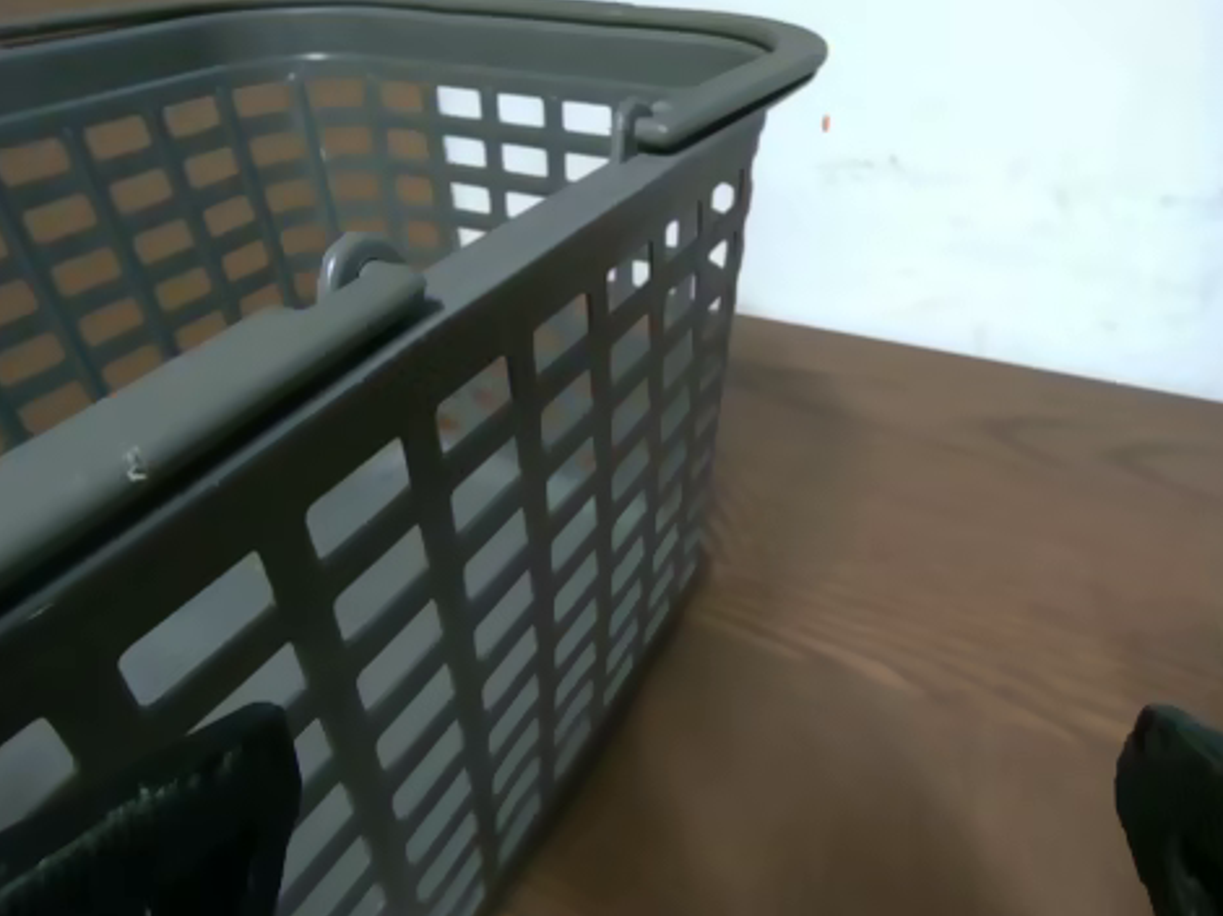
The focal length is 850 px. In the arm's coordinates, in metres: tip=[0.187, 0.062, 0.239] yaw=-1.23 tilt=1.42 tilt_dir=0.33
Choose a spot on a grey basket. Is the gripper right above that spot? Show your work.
Grey basket: pixel (264, 506)
Spot straight below the gripper: below the picture
Gap right in the picture ≈ -0.061 m
Gap up in the picture ≈ 0.034 m
Picture right, in the arm's axes = (cos(yaw), sin(yaw)) = (cos(-1.23), sin(-1.23)) = (0.334, -0.942)
Picture up, in the arm's axes = (-sin(yaw), cos(yaw)) = (0.942, 0.334)
Move = gap right × picture right + gap up × picture up = -0.061 × (0.334, -0.942) + 0.034 × (0.942, 0.334) = (0.012, 0.069) m
Target = tip + move = (0.187, 0.062) + (0.012, 0.069) = (0.199, 0.131) m
Distance to move = √(0.012² + 0.069²) = 0.070 m
Lined up (within 0.02 m)? 0.070 ≥ 0.02, so no
